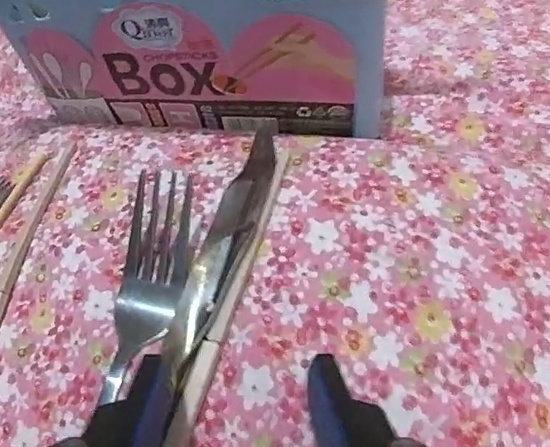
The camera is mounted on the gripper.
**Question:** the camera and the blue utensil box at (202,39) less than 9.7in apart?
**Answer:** yep

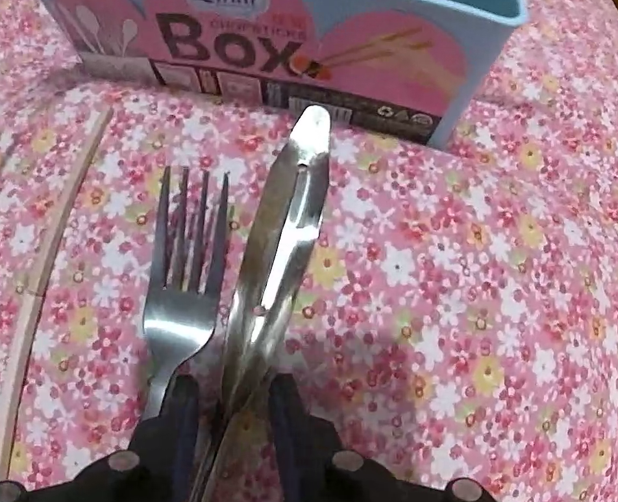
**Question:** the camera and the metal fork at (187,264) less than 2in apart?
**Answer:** nope

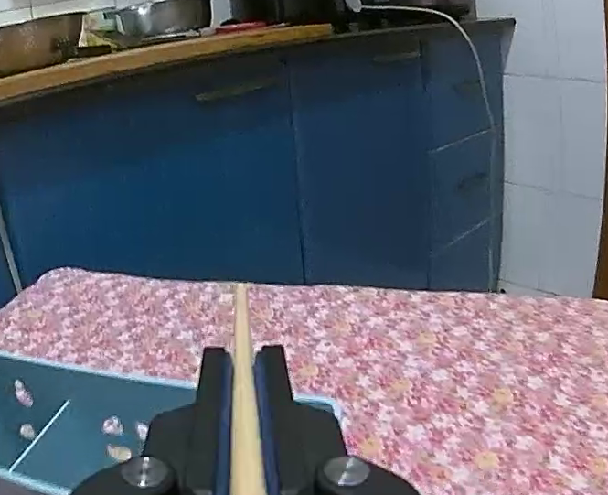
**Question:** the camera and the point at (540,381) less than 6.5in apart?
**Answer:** nope

